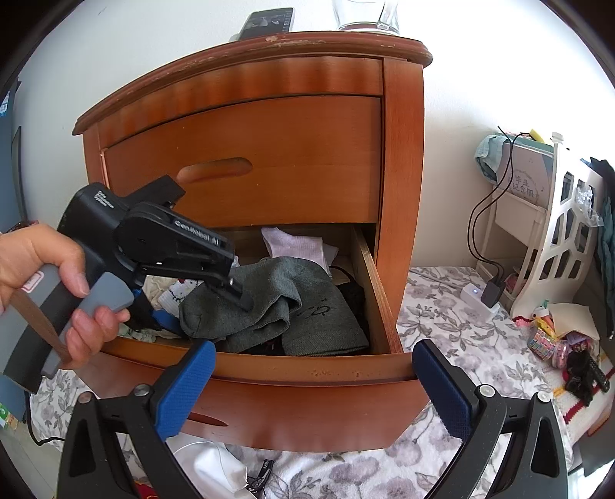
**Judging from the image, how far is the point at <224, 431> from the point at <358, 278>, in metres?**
about 0.242 m

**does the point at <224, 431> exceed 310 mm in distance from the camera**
no

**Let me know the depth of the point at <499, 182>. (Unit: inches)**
about 19.2 in

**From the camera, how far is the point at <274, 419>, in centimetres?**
about 13.4 cm

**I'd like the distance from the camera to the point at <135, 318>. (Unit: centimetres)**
about 17.9 cm

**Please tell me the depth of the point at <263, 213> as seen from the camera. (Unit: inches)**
about 10.6 in

